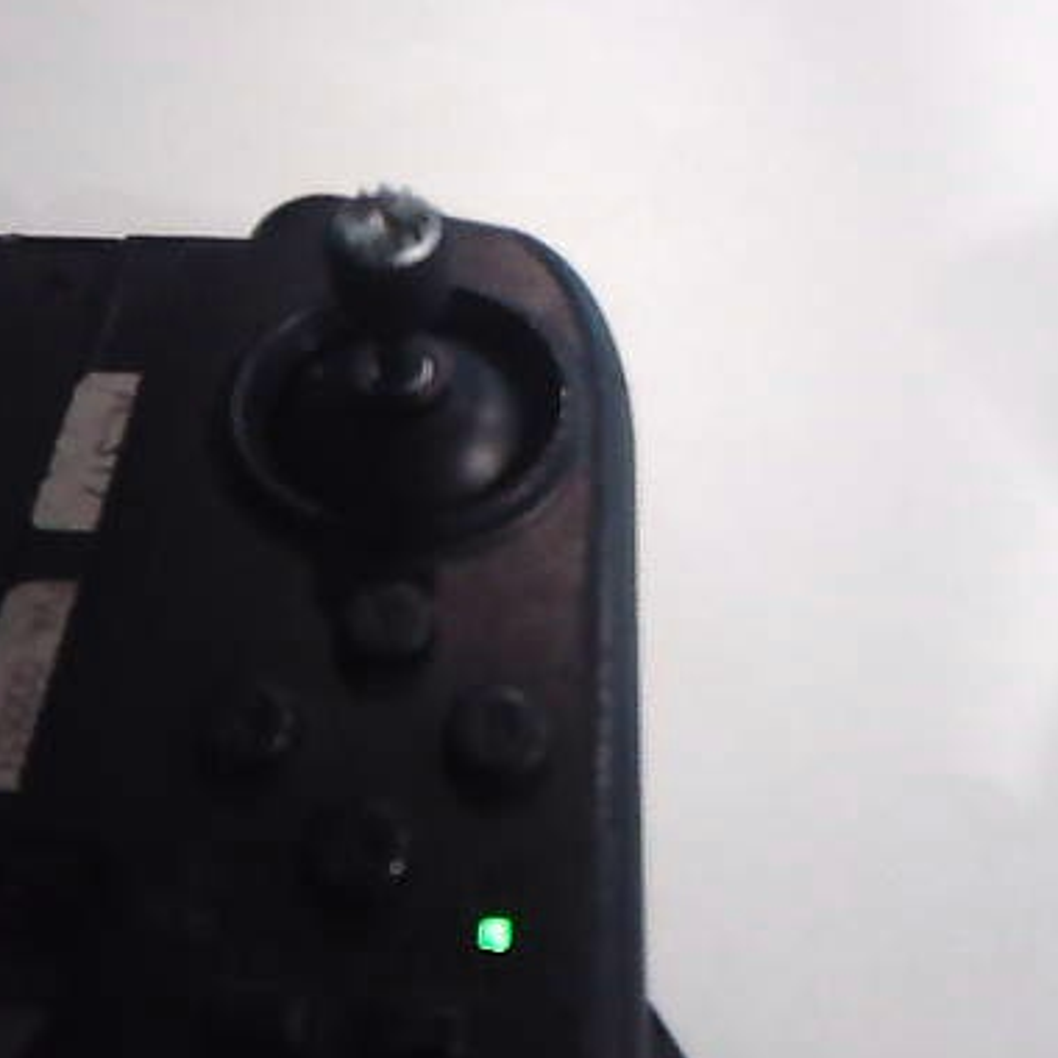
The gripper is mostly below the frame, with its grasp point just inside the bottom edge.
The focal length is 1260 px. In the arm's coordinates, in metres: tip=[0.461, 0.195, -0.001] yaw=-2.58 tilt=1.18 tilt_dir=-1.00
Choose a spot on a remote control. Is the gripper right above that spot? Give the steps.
Remote control: at (107, 627)
Going straight down, the gripper lands at: (354, 1017)
Gap right in the image ≈ -0.020 m
Gap up in the image ≈ 0.025 m
Image right, in the arm's axes = (cos(yaw), sin(yaw)) = (cos(-2.58), sin(-2.58)) = (-0.846, -0.533)
Image up, in the arm's axes = (-sin(yaw), cos(yaw)) = (0.533, -0.846)
Move = gap right · image right + gap up · image up = -0.020 · (-0.846, -0.533) + 0.025 · (0.533, -0.846) = (0.030, -0.010) m
New position = tip + move = (0.461, 0.195) + (0.030, -0.010) = (0.491, 0.185) m
Length of the move = √(0.030² + (-0.010)²) = 0.032 m
Lined up (within 0.02 m)? 0.032 ≥ 0.02, so no
